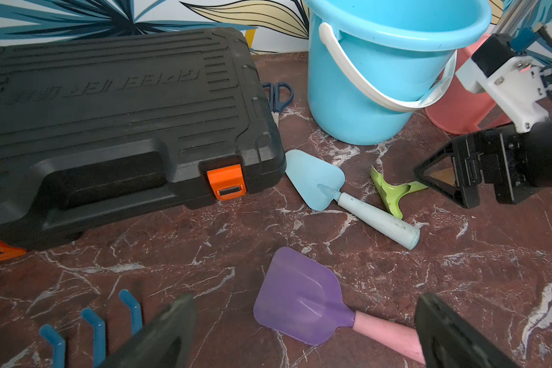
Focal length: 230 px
**Question:** Next target the light blue bucket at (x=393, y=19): what gripper-frame move gets the fingertips there? (in centimeters)
**Answer:** 14.0 cm right, then 12.5 cm up, then 36.2 cm forward

**Question:** left or right to line up w/ the light blue plastic trowel?
**Answer:** Right

**Question:** Going 40 cm along the direction the fingers point: short of the light blue plastic trowel still? True or false?
**Answer:** False

**Question:** Say how far the tool tip is from the purple scoop. (in centimeters)
**Answer:** 16.9 cm

